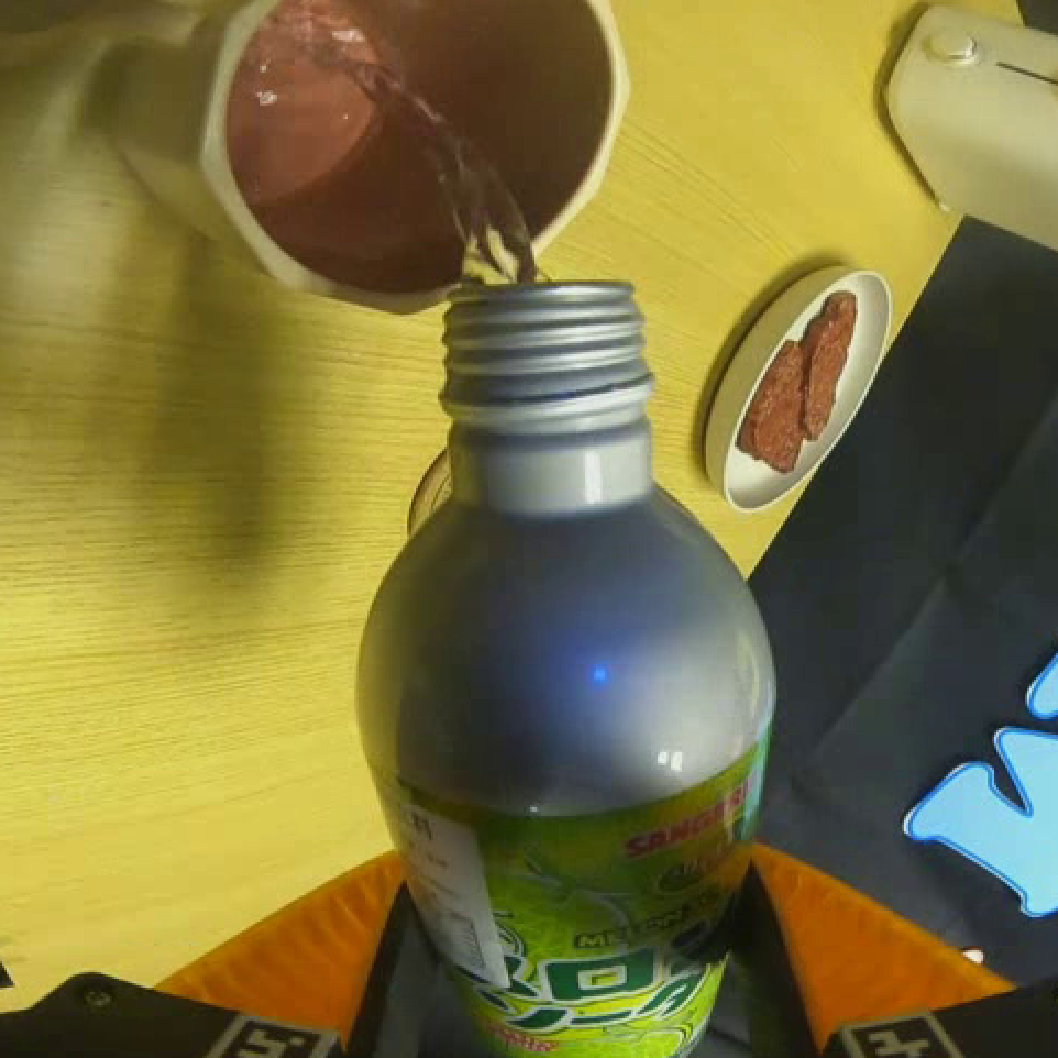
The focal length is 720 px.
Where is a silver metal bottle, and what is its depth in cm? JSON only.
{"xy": [561, 636], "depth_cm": 8.5}
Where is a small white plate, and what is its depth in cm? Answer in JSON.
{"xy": [746, 482], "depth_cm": 51.8}
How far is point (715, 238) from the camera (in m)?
0.35
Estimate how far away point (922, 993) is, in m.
0.08
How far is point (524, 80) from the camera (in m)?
0.14
